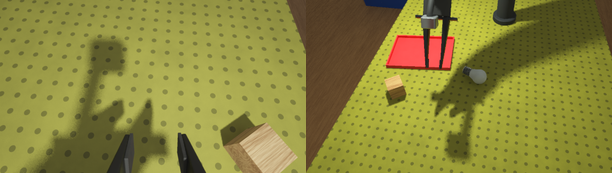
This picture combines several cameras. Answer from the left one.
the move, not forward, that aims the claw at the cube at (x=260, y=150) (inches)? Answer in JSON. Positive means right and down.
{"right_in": 4.6, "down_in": 2.1}
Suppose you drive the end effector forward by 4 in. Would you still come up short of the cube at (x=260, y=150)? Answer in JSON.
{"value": false}
